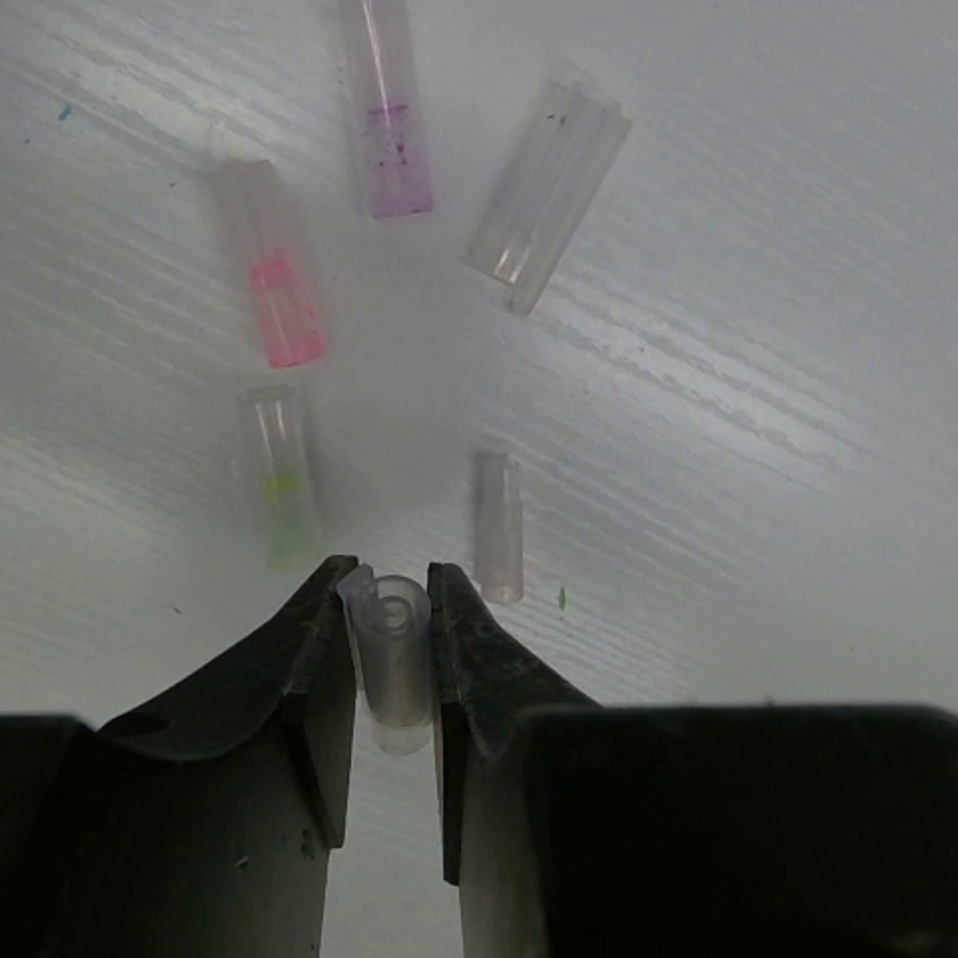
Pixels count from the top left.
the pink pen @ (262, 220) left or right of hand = left
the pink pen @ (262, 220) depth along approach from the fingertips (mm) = 58
